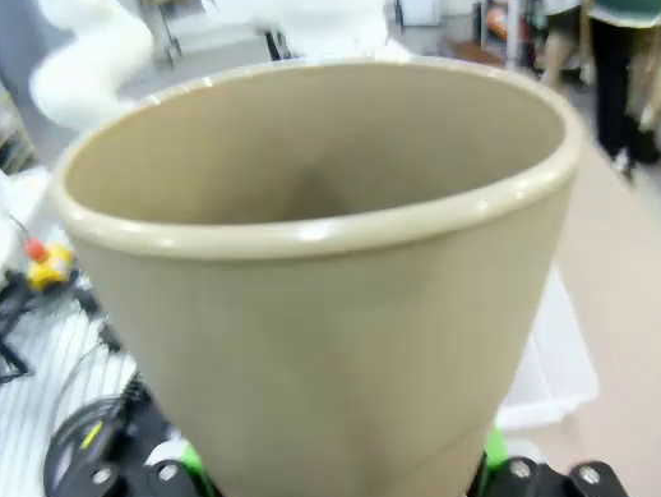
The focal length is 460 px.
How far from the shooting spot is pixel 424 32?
3325 mm

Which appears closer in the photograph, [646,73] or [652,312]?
[652,312]

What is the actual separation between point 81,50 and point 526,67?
2664 mm

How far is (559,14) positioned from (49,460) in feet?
7.810

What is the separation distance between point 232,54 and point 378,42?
3.511 metres

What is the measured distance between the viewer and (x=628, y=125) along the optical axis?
1879 millimetres

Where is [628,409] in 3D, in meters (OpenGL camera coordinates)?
(0.278, -0.148, -0.351)

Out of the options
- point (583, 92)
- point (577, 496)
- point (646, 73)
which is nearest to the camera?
point (577, 496)

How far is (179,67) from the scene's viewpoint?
346.2 centimetres

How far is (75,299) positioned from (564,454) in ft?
2.584

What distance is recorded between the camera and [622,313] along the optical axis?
42.5 centimetres

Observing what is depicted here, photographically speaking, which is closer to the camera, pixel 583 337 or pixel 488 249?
pixel 488 249

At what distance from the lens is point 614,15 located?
1330 millimetres

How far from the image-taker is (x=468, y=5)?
11.600 ft

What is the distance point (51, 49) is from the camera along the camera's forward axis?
3127mm

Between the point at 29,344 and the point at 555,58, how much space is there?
94.27 inches

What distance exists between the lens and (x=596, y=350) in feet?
1.320

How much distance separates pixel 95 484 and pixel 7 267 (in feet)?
3.084

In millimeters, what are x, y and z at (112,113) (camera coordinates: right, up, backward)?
(-337, 211, -643)

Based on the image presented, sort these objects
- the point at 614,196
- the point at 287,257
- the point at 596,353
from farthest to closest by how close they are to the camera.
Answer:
the point at 614,196, the point at 596,353, the point at 287,257

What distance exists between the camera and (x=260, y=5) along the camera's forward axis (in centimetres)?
32.0

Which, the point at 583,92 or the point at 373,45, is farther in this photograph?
the point at 583,92

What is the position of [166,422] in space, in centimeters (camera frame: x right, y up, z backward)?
(-21.5, -22.3, -54.8)
